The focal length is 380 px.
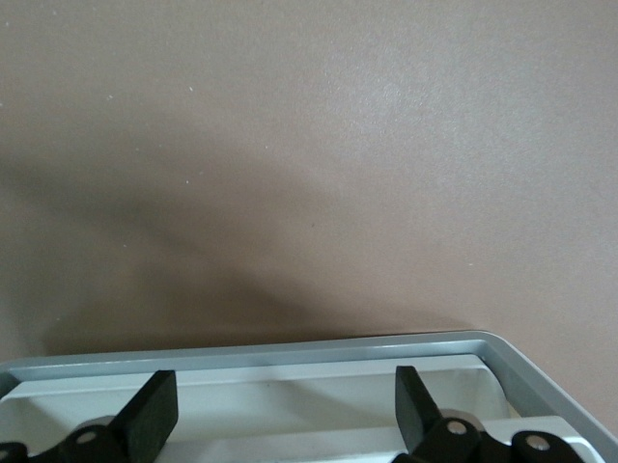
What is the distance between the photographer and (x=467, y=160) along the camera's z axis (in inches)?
7.56

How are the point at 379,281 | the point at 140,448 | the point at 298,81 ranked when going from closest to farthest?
the point at 140,448
the point at 298,81
the point at 379,281

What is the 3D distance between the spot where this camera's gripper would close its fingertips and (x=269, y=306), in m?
0.053

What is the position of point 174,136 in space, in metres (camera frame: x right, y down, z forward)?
(-0.069, -0.049, 0.186)

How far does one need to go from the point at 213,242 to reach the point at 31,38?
0.126m

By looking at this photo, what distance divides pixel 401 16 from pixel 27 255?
227 millimetres

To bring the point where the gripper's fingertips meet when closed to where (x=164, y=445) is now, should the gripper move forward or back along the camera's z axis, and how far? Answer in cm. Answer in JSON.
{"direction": "back", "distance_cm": 4.1}

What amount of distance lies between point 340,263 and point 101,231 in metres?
0.128

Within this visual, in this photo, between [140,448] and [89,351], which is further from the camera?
[89,351]

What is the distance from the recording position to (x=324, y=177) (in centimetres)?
19.3

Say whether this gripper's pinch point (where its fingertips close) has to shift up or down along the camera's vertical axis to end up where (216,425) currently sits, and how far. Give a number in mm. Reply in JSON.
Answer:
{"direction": "down", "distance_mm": 35}

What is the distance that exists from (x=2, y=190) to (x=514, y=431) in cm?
25.5

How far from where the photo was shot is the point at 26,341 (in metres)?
0.212

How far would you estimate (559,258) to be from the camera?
207 millimetres

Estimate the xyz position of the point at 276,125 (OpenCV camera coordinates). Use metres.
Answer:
(-0.018, -0.055, 0.185)

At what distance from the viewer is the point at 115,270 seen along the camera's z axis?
203mm

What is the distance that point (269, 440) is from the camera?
123 millimetres

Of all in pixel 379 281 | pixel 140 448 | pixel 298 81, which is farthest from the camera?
pixel 379 281

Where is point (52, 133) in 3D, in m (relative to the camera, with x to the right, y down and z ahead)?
(-0.129, -0.051, 0.184)

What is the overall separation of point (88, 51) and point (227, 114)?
0.070 m

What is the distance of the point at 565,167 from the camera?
19.4 centimetres

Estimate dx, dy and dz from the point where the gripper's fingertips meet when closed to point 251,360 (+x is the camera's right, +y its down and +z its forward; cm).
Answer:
(-2.1, 0.3, 3.2)

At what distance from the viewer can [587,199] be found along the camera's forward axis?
0.199 meters

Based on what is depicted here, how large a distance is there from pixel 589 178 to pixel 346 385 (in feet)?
0.550

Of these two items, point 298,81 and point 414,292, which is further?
point 414,292

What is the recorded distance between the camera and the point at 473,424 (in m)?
0.106
